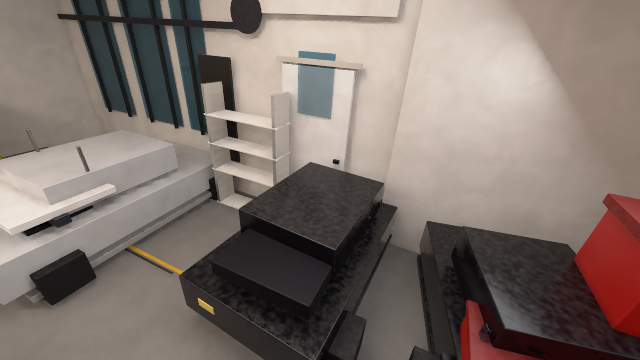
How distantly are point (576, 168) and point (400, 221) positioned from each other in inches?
67.95

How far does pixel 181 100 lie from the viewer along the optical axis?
4.198 metres

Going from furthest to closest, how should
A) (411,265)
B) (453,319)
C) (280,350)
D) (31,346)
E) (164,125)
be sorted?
(164,125), (411,265), (31,346), (453,319), (280,350)

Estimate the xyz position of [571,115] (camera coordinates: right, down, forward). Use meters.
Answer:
(2.123, -0.544, 2.209)

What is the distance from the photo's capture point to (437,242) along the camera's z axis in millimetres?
2707

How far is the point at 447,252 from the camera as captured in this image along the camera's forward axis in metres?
2.584

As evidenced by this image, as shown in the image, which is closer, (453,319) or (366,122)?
(453,319)

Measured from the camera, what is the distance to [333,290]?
211.4cm

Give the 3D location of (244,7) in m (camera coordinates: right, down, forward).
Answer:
(-0.872, -1.992, 3.022)

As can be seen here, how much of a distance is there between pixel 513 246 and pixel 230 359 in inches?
97.41

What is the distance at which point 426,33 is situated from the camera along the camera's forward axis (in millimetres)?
2403

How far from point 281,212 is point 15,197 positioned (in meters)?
2.683

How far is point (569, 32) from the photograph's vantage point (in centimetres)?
201.6

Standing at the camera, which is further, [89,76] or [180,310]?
[89,76]

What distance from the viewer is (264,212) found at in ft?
7.494

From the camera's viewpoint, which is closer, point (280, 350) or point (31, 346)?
point (280, 350)

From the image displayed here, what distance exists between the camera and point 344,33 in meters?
2.767

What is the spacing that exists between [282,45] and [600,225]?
3.321 m

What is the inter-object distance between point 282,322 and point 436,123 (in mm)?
2307

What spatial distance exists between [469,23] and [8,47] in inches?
255.83

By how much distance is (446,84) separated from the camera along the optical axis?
250.1 centimetres

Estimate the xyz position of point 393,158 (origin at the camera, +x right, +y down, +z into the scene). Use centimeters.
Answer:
(84.9, -24.8, 302.2)

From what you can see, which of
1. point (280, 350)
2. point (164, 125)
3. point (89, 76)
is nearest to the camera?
point (280, 350)
